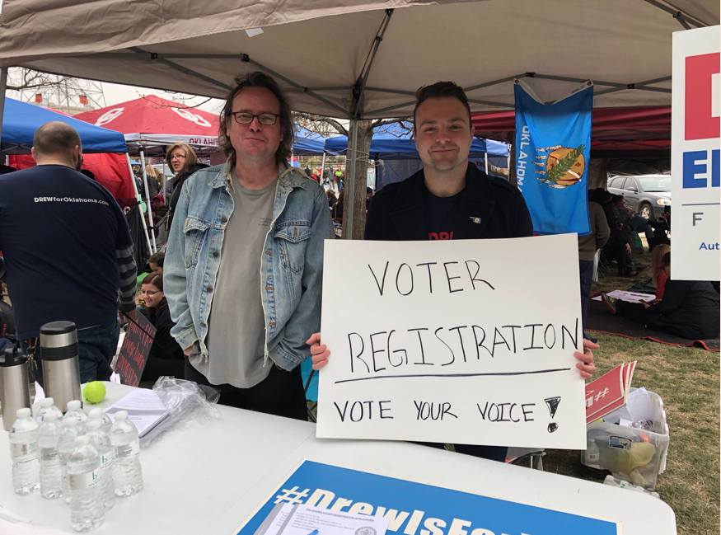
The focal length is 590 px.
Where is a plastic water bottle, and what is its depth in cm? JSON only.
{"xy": [85, 486], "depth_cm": 119.7}
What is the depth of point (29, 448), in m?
1.32
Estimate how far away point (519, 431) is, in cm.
147.2
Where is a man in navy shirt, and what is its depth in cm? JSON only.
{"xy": [447, 204], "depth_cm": 173.9}
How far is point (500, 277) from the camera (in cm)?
150.7
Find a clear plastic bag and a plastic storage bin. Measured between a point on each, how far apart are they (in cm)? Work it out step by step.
Clear plastic bag: pixel (183, 405), depth ≈ 163.1 cm
Plastic storage bin: pixel (629, 448), depth ≈ 245.7 cm
Difference across the image ≈ 166.6 cm
Depth difference = 245.7 - 163.1 = 82.6 cm
Distance = √(difference across the image² + depth difference²) = √(166.6² + 82.6²) = 186.0 cm
